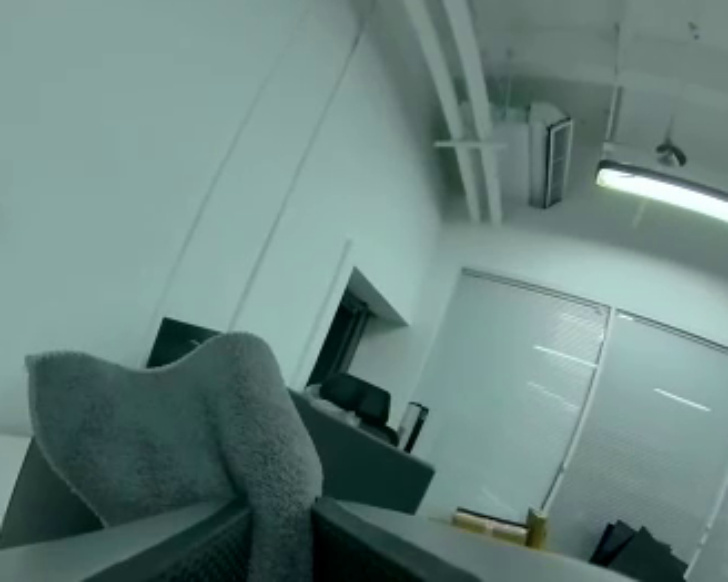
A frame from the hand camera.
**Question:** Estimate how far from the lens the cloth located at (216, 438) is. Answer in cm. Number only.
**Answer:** 10.2

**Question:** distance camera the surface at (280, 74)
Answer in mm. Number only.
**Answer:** 1144

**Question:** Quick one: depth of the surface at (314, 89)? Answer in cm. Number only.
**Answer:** 131.8

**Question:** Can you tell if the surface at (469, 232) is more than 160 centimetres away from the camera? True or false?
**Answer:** true

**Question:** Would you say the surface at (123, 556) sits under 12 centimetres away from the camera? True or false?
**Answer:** true

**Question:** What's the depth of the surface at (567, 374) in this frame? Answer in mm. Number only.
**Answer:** 2294

